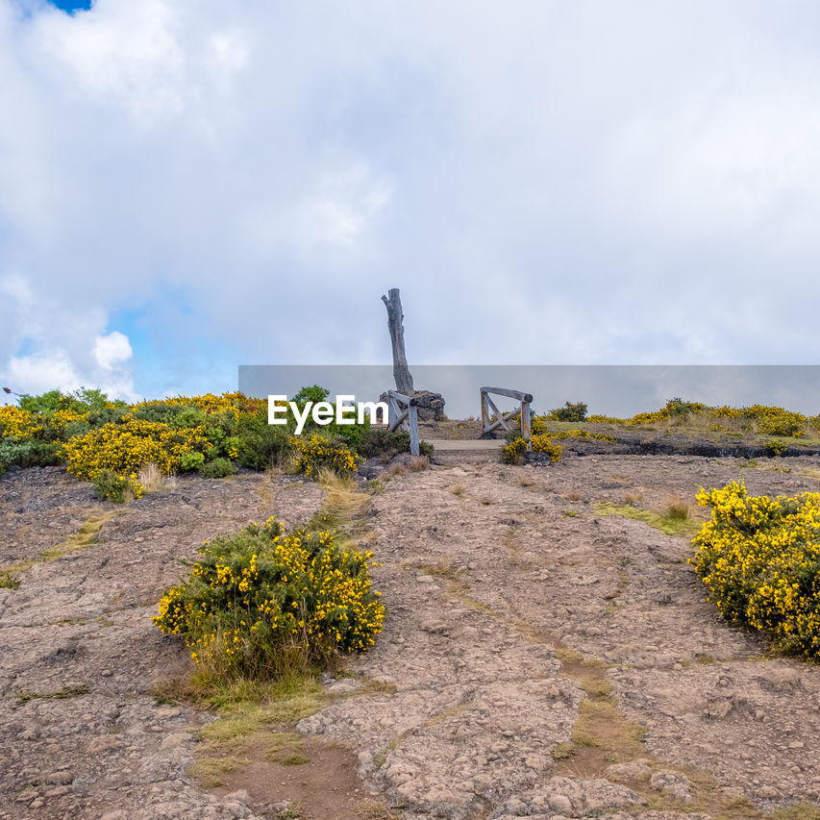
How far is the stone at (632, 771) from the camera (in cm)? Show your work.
Edges: (606, 773), (652, 770)
Actual size ≈ 23.7 cm
Size in pixels = √((652 − 606)² + (773 − 770)²) = 46 px
Focal length ≈ 700 px
Distance = focal length × actual size / size in pixels = 700 × 23.7 / 46 = 360.7 cm
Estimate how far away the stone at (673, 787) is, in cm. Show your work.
Edges: (649, 779), (692, 798)
Actual size ≈ 23.5 cm
Size in pixels = √((692 − 649)² + (798 − 779)²) = 47 px
Distance = focal length × actual size / size in pixels = 700 × 23.5 / 47 = 350.0 cm
